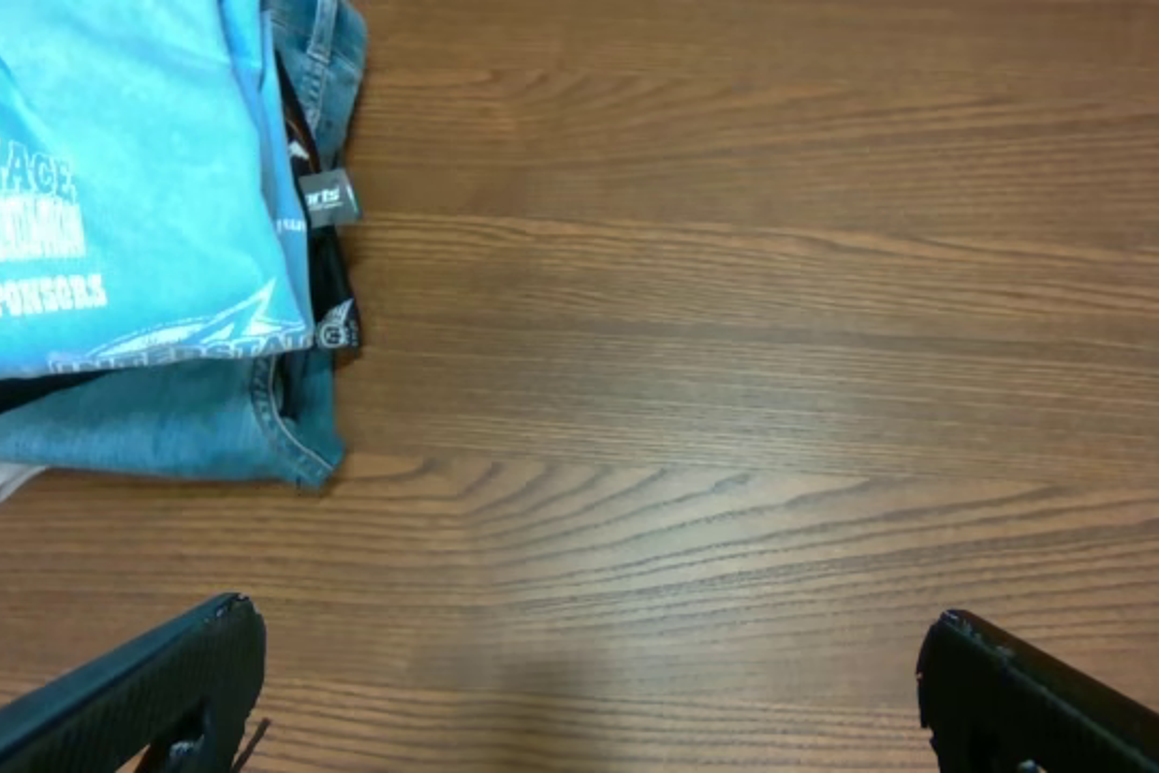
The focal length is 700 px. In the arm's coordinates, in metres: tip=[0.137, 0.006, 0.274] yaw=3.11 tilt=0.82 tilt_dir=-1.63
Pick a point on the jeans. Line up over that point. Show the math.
Jeans: pixel (211, 419)
Spot straight below the gripper: (573, 646)
Gap right in the image: about -0.182 m
Gap up in the image: about 0.101 m
Image right, in the arm's axes = (cos(yaw), sin(yaw)) = (cos(3.11), sin(3.11)) = (-1.000, 0.032)
Image up, in the arm's axes = (-sin(yaw), cos(yaw)) = (-0.032, -1.000)
Move = gap right * image right + gap up * image up = -0.182 * (-1.000, 0.032) + 0.101 * (-0.032, -1.000) = (0.179, -0.107) m
Target = tip + move = (0.137, 0.006) + (0.179, -0.107) = (0.316, -0.101) m
Distance to move = sqrt(0.179^2 + (-0.107)^2) = 0.209 m
Already lined up (within 0.02 m)? 0.209 >= 0.02, so no
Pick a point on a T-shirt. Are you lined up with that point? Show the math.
T-shirt: pixel (95, 254)
Spot straight below the gripper: (573, 646)
Gap right in the image: about -0.197 m
Gap up in the image: about 0.142 m
Image right, in the arm's axes = (cos(yaw), sin(yaw)) = (cos(3.11), sin(3.11)) = (-1.000, 0.032)
Image up, in the arm's axes = (-sin(yaw), cos(yaw)) = (-0.032, -1.000)
Move = gap right * image right + gap up * image up = -0.197 * (-1.000, 0.032) + 0.142 * (-0.032, -1.000) = (0.192, -0.148) m
Target = tip + move = (0.137, 0.006) + (0.192, -0.148) = (0.329, -0.142) m
Distance to move = sqrt(0.192^2 + (-0.148)^2) = 0.242 m
Lined up (within 0.02 m)? 0.242 >= 0.02, so no
